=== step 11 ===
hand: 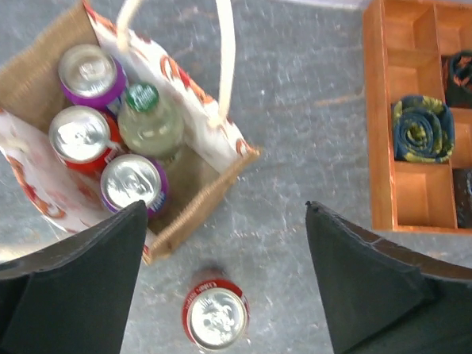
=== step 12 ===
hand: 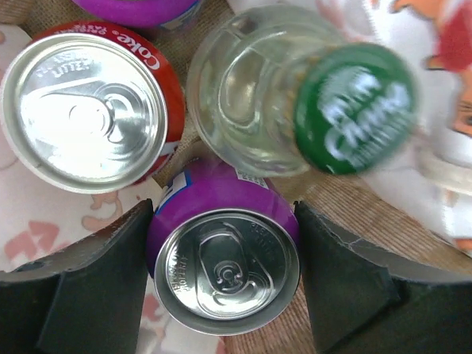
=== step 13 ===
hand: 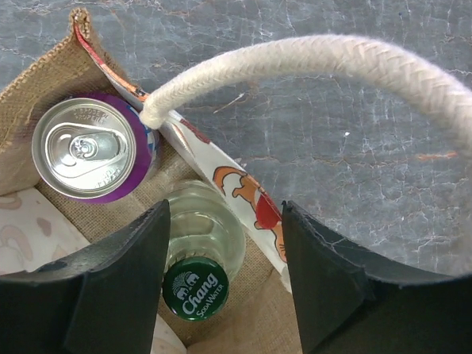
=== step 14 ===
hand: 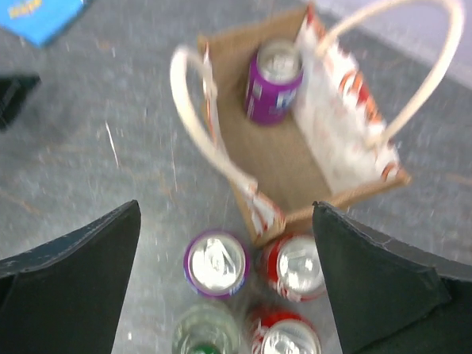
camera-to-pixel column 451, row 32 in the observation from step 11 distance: 50.7 cm.
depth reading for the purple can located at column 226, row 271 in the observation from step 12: 11.1 cm.
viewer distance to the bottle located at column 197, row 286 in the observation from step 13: 12.1 cm.
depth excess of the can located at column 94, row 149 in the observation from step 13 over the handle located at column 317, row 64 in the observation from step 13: 9.5 cm.
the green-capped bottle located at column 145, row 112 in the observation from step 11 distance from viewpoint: 25.2 cm.
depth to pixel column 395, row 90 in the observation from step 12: 5.9 cm.
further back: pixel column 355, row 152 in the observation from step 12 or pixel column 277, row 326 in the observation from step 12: Pixel column 277, row 326 in the observation from step 12.
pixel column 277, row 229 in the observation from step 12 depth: 10.9 cm.
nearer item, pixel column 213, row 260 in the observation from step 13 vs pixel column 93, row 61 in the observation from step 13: Pixel column 213, row 260 in the observation from step 13.
